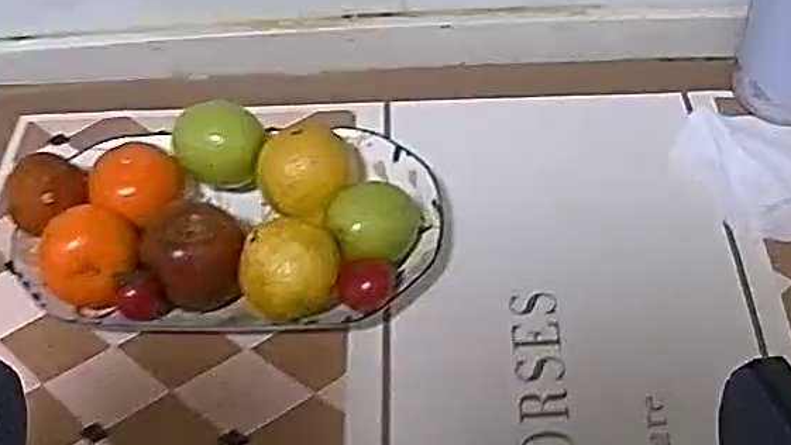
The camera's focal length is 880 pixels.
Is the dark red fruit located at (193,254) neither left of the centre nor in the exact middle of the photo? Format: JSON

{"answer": "no"}

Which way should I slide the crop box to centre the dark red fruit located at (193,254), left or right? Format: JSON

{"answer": "left"}

